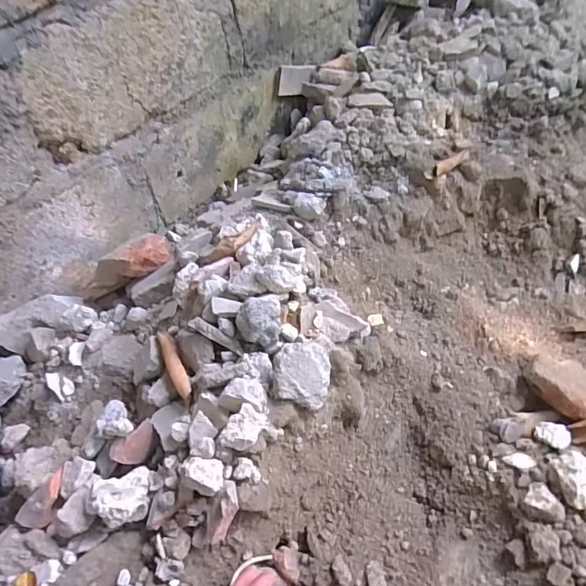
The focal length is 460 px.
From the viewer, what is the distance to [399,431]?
569 mm

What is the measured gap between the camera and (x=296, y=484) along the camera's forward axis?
50.8cm

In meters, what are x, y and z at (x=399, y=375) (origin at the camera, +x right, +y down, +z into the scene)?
(0.136, 0.105, 0.580)

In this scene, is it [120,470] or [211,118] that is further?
[211,118]

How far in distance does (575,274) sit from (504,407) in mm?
269

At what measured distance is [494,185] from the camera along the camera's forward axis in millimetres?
725

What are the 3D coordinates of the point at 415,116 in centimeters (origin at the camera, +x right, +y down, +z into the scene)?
(20.9, -30.1, 77.4)

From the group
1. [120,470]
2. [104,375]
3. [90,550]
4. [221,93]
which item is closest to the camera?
[90,550]

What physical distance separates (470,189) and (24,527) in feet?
2.412

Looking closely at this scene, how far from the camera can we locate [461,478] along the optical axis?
1.784ft

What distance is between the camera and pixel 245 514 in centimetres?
48.4

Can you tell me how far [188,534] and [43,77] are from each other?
0.571m

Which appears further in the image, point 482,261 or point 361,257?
point 482,261

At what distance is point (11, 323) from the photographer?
0.648m

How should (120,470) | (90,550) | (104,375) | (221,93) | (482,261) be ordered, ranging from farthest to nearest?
(221,93) → (482,261) → (104,375) → (120,470) → (90,550)

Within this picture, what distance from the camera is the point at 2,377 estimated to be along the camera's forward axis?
0.632 metres

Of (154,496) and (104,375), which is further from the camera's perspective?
(104,375)

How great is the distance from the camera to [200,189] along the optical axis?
86.5cm

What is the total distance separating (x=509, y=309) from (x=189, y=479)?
0.516 metres

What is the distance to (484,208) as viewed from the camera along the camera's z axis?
73.5 centimetres

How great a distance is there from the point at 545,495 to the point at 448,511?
0.356 feet

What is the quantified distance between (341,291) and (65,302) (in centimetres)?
41.7

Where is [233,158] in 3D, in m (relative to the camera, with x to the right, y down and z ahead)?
(-0.117, -0.265, 0.898)
